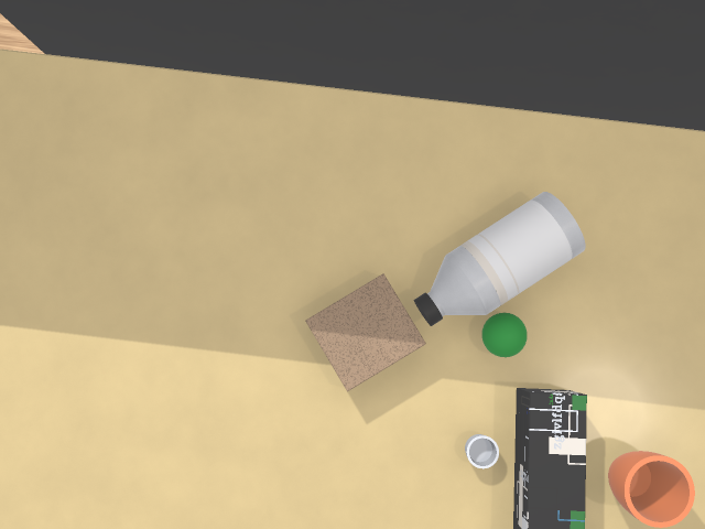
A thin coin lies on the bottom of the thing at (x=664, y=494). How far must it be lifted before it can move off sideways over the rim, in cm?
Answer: around 7 cm
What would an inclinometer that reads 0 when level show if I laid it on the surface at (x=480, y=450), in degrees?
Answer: around 0 deg
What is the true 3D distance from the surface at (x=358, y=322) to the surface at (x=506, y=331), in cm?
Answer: around 14 cm
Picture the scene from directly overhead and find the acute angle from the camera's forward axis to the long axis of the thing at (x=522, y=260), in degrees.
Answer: around 57 deg
